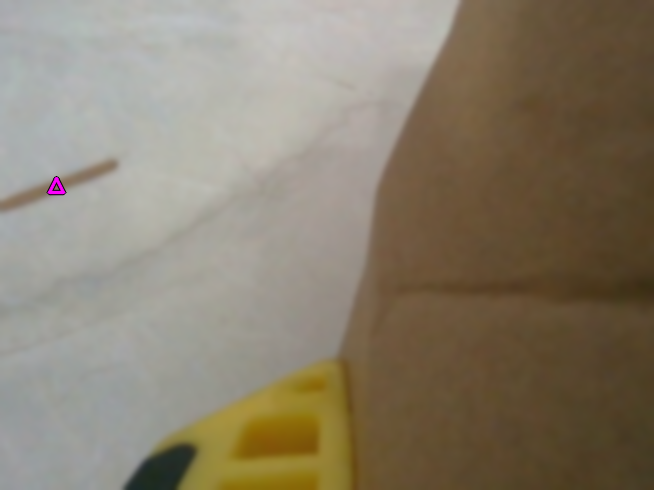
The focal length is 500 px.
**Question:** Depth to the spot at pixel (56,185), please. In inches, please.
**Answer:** Roughly 6.9 in.

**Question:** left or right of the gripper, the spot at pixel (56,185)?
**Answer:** Left.

